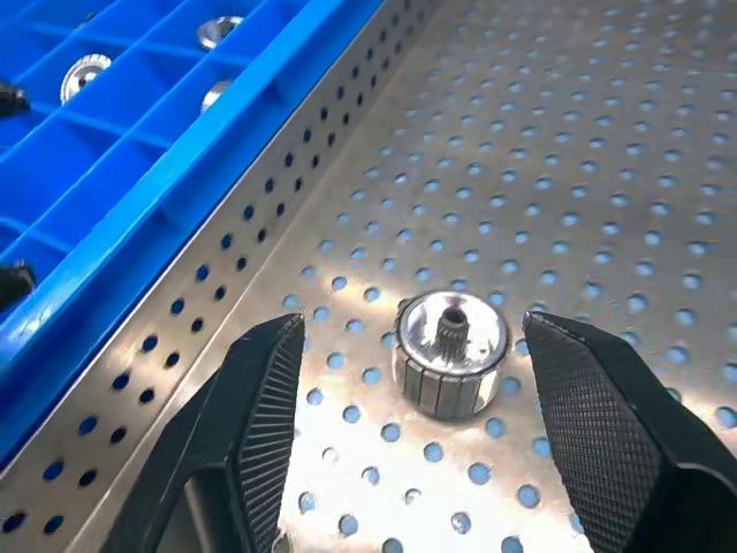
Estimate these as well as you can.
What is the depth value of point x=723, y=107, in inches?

10.1in.

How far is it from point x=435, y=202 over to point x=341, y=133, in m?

0.073m.

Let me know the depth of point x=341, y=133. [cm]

27.7cm.

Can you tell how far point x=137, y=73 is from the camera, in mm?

257mm.

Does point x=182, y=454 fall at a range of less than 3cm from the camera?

No.

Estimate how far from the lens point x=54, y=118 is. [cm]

22.4cm.

